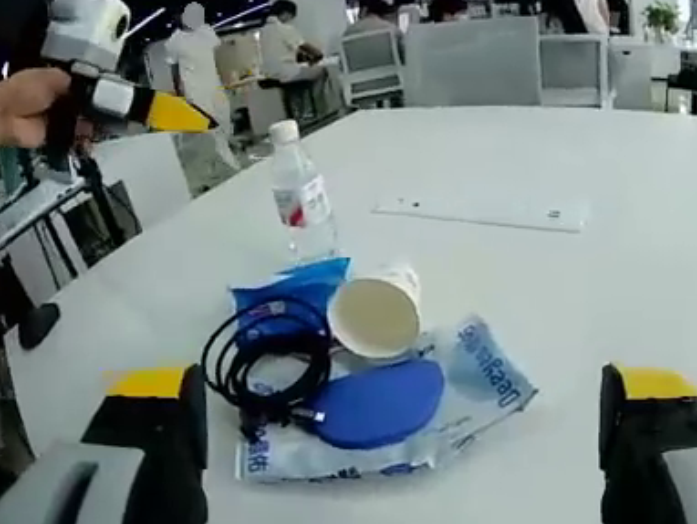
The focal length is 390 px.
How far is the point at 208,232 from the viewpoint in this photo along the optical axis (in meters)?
0.652

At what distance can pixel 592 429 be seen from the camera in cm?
22.7

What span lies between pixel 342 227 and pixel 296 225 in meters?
0.125

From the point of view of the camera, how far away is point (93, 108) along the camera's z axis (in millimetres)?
233

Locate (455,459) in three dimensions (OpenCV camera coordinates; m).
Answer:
(0.072, 0.147, 0.248)

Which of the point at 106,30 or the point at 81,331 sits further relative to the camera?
the point at 81,331

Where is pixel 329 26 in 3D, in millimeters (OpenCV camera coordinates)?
(-336, -3176, 4564)

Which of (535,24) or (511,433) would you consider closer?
(511,433)

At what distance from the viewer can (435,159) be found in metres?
0.718

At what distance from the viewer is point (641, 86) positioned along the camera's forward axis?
2.102 m

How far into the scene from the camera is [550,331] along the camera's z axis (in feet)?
1.046

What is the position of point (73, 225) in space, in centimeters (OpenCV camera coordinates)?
(-139.6, -11.5, 158.8)

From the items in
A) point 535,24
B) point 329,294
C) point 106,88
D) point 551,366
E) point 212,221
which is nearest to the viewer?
point 106,88

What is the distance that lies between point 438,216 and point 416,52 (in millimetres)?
991

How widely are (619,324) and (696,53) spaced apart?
3257mm

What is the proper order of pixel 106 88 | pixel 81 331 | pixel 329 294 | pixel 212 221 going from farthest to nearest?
pixel 212 221, pixel 81 331, pixel 329 294, pixel 106 88

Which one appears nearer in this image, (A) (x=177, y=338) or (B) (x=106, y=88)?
(B) (x=106, y=88)

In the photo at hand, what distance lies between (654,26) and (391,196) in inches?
137.72

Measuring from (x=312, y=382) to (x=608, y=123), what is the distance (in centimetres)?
85.4

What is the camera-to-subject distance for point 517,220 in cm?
48.1

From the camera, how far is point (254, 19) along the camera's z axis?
5.013 meters

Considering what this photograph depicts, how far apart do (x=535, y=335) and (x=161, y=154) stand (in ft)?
7.576

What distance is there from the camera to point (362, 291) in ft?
1.026
